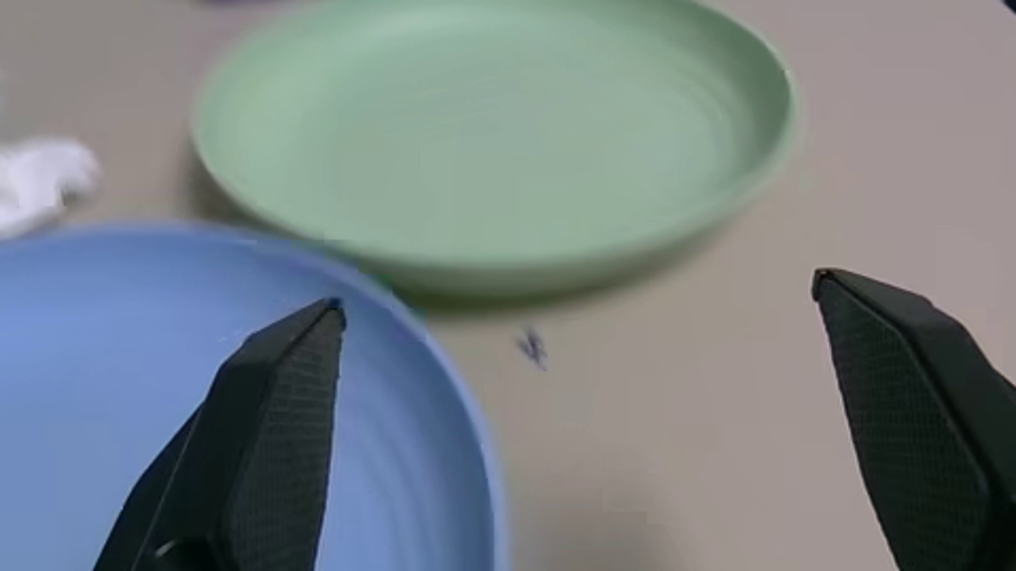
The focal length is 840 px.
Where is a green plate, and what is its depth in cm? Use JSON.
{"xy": [482, 130], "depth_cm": 29.6}
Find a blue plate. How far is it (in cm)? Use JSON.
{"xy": [22, 374], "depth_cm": 20.3}
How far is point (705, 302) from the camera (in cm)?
23.8
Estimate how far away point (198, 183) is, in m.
0.27
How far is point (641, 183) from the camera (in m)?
0.27
